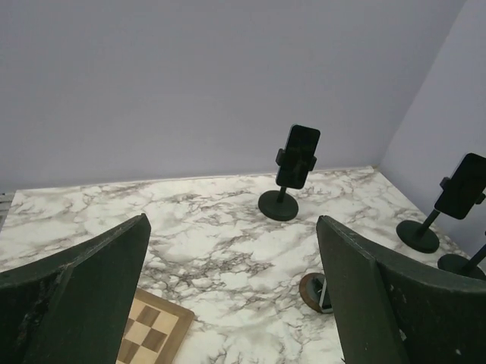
Operator: For a robot that picked up the chessboard @ (x=157, y=322), which way would it carry it to reach the phone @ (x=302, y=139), left or right in the frame?
Robot: Right.
Operator: Which direction on screen, down or up, brings the phone to the chessboard @ (x=157, y=322)?
Robot: Down.
Operator: Can you tell me if the phone is narrow enough for a gripper that opens to 20 cm? Reply YES or NO.
Robot: YES.
